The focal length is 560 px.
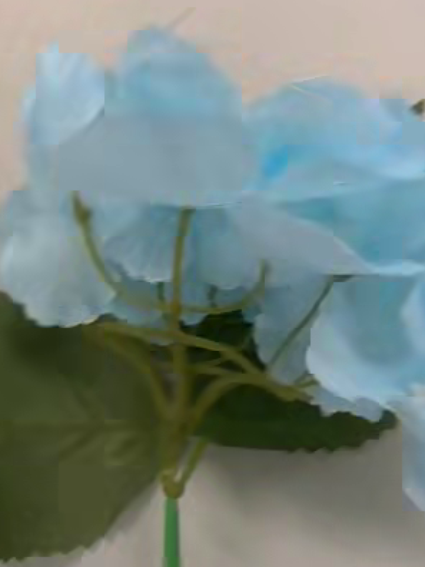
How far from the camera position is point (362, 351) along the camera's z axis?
0.12 m

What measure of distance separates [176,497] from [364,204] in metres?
0.11

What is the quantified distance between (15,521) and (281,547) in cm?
9.2

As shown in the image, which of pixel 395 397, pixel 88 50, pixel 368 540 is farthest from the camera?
pixel 88 50

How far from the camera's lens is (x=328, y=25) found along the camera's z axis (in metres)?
0.21

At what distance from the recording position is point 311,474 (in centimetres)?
16.5

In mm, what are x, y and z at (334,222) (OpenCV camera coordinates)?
(27, -13, 126)

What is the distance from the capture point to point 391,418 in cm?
16.2

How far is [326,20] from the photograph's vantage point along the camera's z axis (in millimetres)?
207

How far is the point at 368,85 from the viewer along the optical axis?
19.5cm

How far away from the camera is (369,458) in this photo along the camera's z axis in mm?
161

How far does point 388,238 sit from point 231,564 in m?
0.11

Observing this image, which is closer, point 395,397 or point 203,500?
point 395,397

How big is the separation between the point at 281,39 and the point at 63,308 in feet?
0.43

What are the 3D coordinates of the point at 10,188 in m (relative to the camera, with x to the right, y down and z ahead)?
(-0.082, -0.038, 0.232)

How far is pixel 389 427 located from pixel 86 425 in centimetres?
9.8

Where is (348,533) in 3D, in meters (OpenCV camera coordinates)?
(0.039, 0.072, 0.157)

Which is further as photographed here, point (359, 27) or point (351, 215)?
point (359, 27)

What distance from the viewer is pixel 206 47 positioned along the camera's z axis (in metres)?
0.22

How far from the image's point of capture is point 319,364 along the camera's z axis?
0.12 meters

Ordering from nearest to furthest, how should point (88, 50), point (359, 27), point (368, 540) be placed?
point (368, 540), point (359, 27), point (88, 50)

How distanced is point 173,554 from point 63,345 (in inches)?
3.16

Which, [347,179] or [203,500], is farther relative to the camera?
[203,500]
